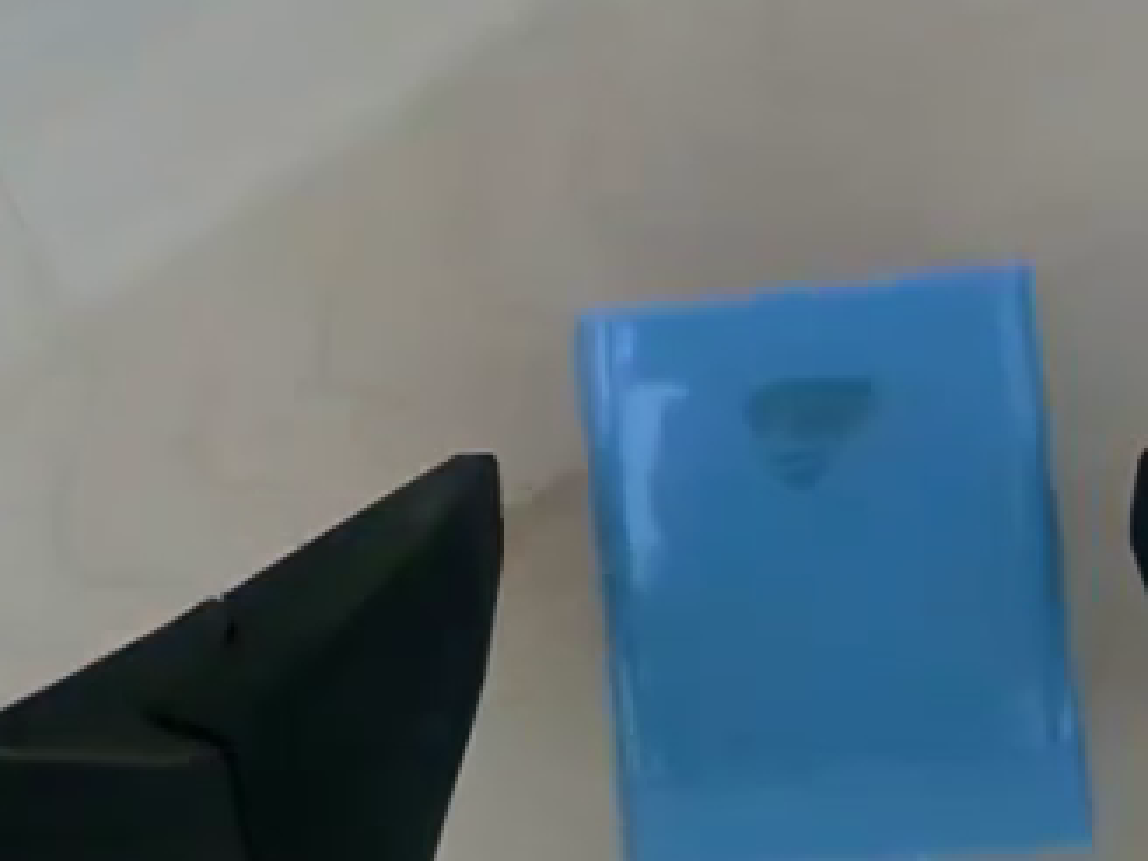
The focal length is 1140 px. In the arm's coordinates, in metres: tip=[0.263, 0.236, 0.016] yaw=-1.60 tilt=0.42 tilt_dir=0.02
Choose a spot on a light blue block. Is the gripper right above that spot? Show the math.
Light blue block: at (813, 418)
Going straight down, the gripper lands at: (814, 489)
Gap right in the image ~ 0.000 m
Gap up in the image ~ 0.007 m
Image right, in the arm's axes = (cos(yaw), sin(yaw)) = (cos(-1.60), sin(-1.60)) = (-0.029, -1.000)
Image up, in the arm's axes = (-sin(yaw), cos(yaw)) = (1.000, -0.029)
Move = gap right * image right + gap up * image up = 0.000 * (-0.029, -1.000) + 0.007 * (1.000, -0.029) = (0.007, 0.000) m
Goal = tip + move = (0.263, 0.236) + (0.007, 0.000) = (0.270, 0.236) m
Distance to move = sqrt(0.007**2 + 0.000**2) = 0.007 m
Lined up (within 0.02 m)? 0.007 < 0.02, so yes
